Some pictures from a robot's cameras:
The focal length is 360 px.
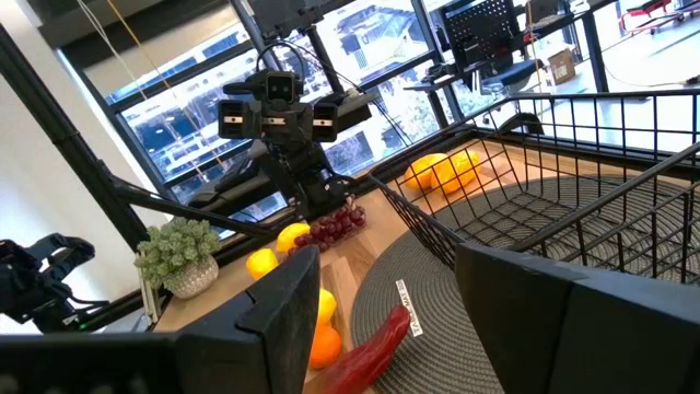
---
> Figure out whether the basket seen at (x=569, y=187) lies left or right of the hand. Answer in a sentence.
To bring the tool in line with the basket seen at (x=569, y=187), nudge it right.
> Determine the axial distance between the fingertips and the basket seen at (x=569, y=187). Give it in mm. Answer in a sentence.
Along where the gripper points, the separation between its tips and the basket seen at (x=569, y=187) is 331 millimetres.
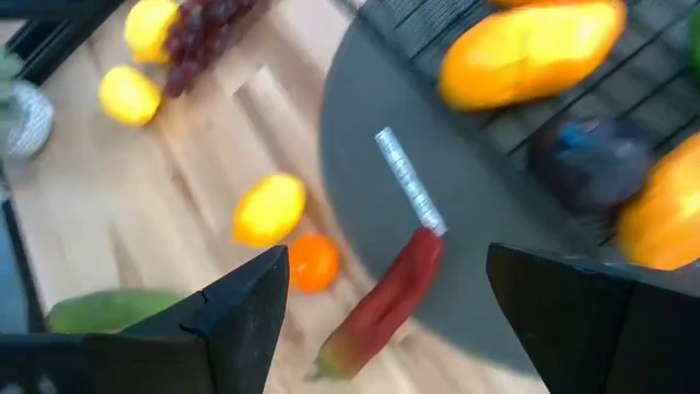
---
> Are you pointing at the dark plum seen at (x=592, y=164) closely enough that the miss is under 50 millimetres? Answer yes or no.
no
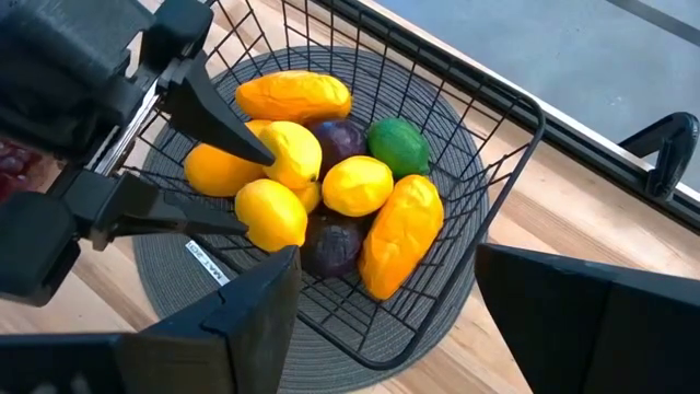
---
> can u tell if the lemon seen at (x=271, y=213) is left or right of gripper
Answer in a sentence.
In the photo, the lemon seen at (x=271, y=213) is found to the left of the gripper.
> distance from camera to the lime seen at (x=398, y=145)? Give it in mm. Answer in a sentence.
Seen from the camera, the lime seen at (x=398, y=145) lies at a depth of 338 millimetres.
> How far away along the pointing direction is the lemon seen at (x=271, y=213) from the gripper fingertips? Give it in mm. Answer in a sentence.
Measured along the approach axis, the fingertips are short of the lemon seen at (x=271, y=213) by 164 millimetres.
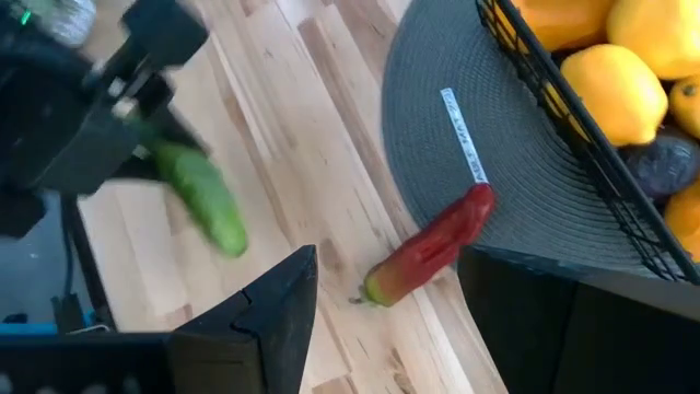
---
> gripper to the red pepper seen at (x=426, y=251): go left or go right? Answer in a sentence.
Relative to my fingers, the red pepper seen at (x=426, y=251) is on my right.
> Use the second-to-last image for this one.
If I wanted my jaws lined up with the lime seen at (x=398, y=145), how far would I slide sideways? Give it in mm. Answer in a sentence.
The left/right gap between the gripper fingers and the lime seen at (x=398, y=145) measures 29 millimetres right.
